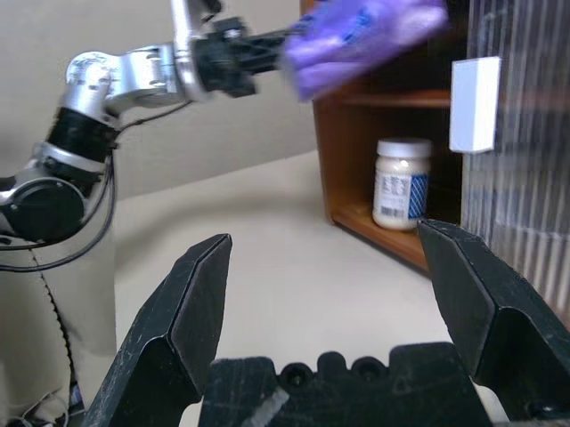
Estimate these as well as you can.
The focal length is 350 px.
- Quick one: is the white bottle under 30 millimetres wide?
- No
- Check the length of the white bottle. A rough figure will do.
- 97 millimetres
